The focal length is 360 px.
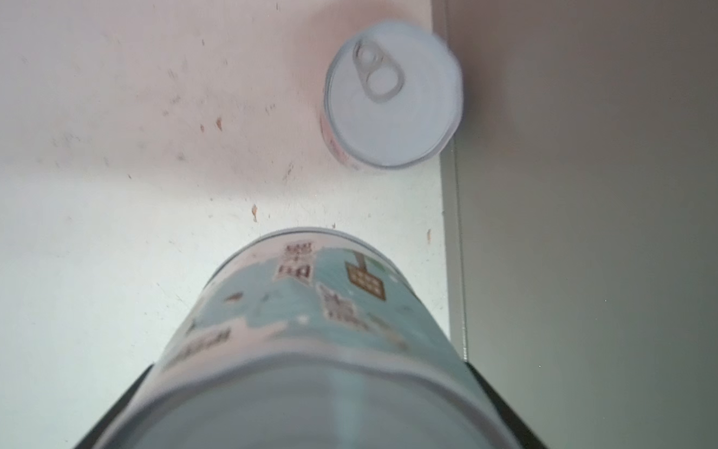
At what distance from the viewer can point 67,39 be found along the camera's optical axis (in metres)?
0.219

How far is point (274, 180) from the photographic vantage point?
248 millimetres

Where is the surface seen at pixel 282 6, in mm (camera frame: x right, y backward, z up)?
(-54, -239, 145)

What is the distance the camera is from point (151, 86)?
9.08 inches

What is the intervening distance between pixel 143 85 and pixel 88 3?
7.0cm

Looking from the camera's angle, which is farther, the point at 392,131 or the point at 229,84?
the point at 229,84

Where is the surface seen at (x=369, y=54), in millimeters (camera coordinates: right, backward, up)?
(5, -191, 86)

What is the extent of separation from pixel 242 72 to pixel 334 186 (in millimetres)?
100

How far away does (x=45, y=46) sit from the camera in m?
0.218

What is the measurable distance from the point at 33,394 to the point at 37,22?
0.248 metres

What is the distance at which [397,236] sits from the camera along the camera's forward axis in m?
0.262

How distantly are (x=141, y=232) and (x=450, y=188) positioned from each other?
0.702ft

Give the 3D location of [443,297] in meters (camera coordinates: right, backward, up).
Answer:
(0.055, -0.268, -0.045)

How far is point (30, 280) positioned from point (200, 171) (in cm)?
14.1

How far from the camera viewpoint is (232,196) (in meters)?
0.245

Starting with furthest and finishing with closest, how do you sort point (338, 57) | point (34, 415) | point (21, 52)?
point (34, 415) → point (21, 52) → point (338, 57)

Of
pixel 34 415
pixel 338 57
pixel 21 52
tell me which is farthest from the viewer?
pixel 34 415

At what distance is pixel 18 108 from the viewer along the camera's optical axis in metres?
0.218

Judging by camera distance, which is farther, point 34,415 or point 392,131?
point 34,415

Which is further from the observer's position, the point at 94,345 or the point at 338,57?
the point at 94,345

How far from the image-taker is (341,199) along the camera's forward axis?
255 mm

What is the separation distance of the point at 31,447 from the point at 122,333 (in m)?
0.098

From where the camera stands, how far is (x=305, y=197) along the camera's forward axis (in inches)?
9.92
